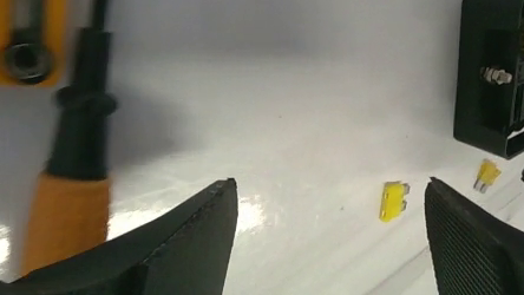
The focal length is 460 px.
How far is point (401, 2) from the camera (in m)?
0.208
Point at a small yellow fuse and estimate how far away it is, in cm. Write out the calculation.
Location: (394, 191)
Endpoints: (391, 220), (397, 182)
Apparent size = √((397 - 391)² + (220 - 182)²) = 38 px
Real size ≈ 2.1 cm
Distance = focal length · real size / apparent size = 460 · 2.1 / 38 = 25.4 cm
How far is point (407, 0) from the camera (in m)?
0.209
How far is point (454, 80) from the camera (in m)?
0.248
